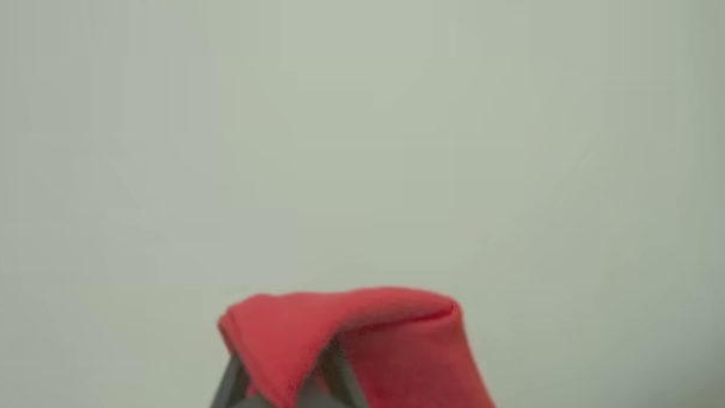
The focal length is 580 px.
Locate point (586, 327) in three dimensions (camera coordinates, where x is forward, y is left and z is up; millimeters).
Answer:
(991, -376, -210)

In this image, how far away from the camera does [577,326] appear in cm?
98.3

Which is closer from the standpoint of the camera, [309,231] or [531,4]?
[309,231]

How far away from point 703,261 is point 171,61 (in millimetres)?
990

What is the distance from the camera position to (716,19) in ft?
3.812

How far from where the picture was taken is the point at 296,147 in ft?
2.634

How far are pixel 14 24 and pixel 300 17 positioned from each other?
36.0 centimetres

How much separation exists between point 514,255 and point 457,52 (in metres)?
0.322

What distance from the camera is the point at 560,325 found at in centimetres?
96.9

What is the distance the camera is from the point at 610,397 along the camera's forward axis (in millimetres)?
1004

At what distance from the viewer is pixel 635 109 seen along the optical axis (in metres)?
1.063

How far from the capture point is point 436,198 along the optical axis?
887 millimetres

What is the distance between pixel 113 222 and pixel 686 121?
0.997 metres

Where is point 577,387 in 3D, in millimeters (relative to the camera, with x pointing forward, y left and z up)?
(975, -360, -308)

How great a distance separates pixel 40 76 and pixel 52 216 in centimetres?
16.8

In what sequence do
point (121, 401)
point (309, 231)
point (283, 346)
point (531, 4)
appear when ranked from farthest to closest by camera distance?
point (531, 4) → point (309, 231) → point (121, 401) → point (283, 346)

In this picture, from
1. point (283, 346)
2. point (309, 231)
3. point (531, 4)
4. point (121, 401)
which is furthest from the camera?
point (531, 4)

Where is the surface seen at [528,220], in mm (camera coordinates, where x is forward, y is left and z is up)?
(955, -263, -28)

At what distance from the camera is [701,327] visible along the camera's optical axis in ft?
3.624

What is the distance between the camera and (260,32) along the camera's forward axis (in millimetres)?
793

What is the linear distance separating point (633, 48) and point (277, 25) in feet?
2.070

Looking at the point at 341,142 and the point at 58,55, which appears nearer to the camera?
the point at 58,55
